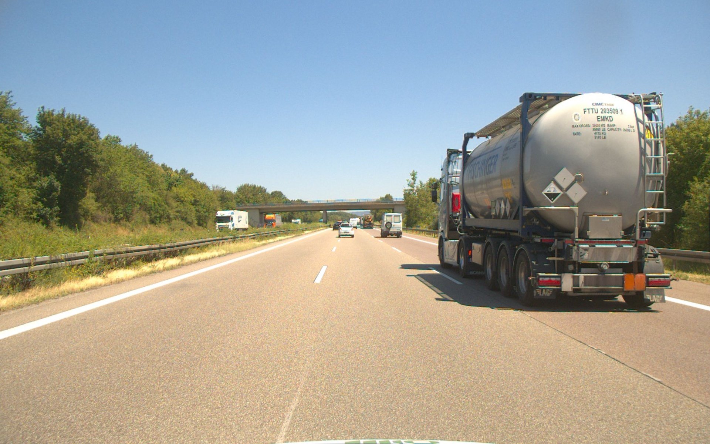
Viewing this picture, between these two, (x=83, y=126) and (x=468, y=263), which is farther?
(x=83, y=126)

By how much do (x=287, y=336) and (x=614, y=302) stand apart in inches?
214

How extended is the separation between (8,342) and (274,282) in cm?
841

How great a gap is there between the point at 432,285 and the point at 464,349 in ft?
26.0

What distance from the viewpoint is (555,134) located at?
9.96m

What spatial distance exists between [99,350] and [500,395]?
483cm

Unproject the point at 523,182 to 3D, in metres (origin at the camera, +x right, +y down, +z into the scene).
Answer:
(3.17, -0.67, 11.65)

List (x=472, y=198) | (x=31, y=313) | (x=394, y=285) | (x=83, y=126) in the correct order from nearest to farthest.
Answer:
1. (x=31, y=313)
2. (x=394, y=285)
3. (x=472, y=198)
4. (x=83, y=126)

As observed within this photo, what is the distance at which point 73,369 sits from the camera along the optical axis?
6.41 metres

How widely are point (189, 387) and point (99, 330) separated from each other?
3.82 m

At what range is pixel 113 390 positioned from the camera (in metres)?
5.54

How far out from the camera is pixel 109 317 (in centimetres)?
993

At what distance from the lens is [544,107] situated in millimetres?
12612

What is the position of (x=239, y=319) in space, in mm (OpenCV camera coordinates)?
(-1956, 1563, 9663)

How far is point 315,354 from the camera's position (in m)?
7.13

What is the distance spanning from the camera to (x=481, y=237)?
781 inches

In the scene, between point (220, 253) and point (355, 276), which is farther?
point (220, 253)

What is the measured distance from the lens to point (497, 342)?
7.99m

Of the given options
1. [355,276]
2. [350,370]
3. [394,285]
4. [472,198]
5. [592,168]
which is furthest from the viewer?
[355,276]

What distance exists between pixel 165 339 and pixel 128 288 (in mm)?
6959

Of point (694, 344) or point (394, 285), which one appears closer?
point (694, 344)

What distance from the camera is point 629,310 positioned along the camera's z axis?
11.0 metres

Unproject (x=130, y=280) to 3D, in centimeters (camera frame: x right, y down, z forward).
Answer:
(-652, 168, 1692)
